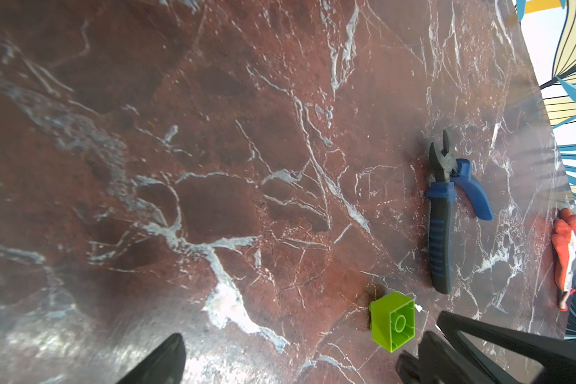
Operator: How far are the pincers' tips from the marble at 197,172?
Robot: ~93 mm
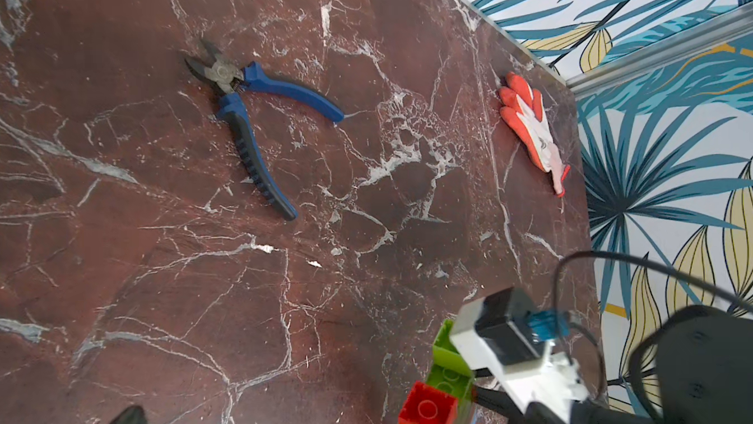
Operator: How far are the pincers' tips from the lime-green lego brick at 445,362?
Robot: ~233 mm
